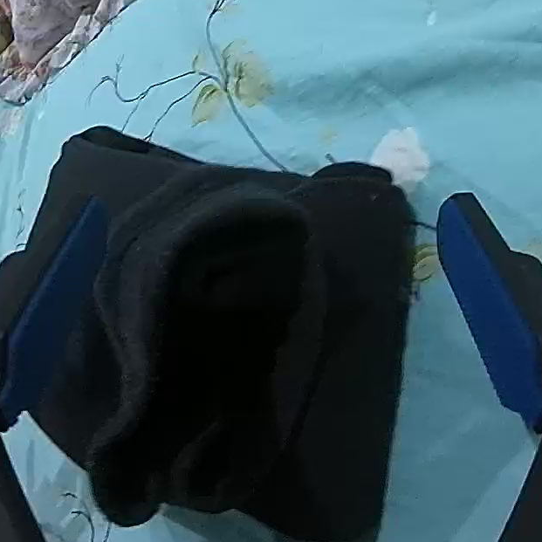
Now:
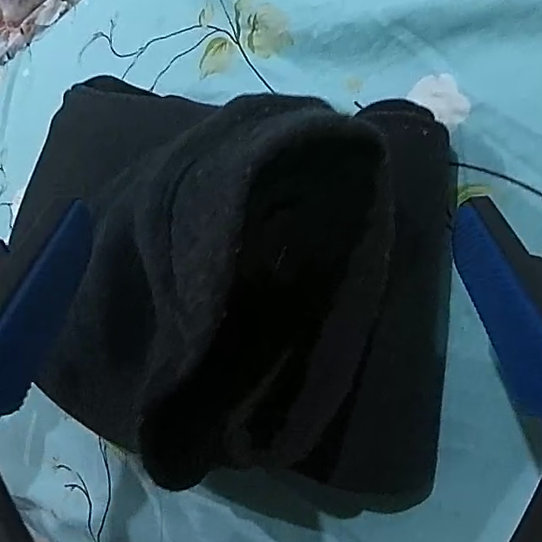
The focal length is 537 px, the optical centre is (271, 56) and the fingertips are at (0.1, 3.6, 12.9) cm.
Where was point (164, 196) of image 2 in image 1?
[114, 264]
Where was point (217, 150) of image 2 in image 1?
[157, 226]
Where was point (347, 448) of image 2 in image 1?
[294, 496]
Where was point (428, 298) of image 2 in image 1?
[376, 356]
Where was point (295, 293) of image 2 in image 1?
[238, 353]
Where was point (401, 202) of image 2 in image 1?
[342, 270]
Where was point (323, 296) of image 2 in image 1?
[262, 360]
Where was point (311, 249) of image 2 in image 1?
[247, 317]
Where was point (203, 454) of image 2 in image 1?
[152, 496]
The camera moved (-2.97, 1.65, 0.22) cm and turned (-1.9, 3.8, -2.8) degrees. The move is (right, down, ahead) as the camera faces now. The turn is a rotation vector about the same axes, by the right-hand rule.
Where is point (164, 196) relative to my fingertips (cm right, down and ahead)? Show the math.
Match in image 1: (114, 264)
Lens distortion: too large to triangulate
Depth by eye ≈ 14.2 cm
Right of the camera = (x - centre x) × depth / focal length = (164 - 271) × 14.2 / 537 = -2.8 cm
Down from the camera = (y - centre y) × depth / focal length = (196 - 56) × 14.2 / 537 = 3.7 cm
Offset = (right, down, depth) - fingertips = (-2.8, 3.7, 14.2) - (0.1, 3.6, 12.9) = (-2.9, 0.1, 1.3) cm
Between the fingers? maybe
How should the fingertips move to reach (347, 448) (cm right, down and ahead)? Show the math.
Match in image 1: (294, 496)
Lens distortion: too large to triangulate
Depth by eye ≈ 12.0 cm
Right of the camera ≈ 2.2 cm
Down from the camera ≈ 11.0 cm
Offset = (right, down, depth) - fingertips = (2.2, 11.0, 12.0) - (0.1, 3.6, 12.9) = (2.1, 7.4, -0.9) cm
Between the fingers? no
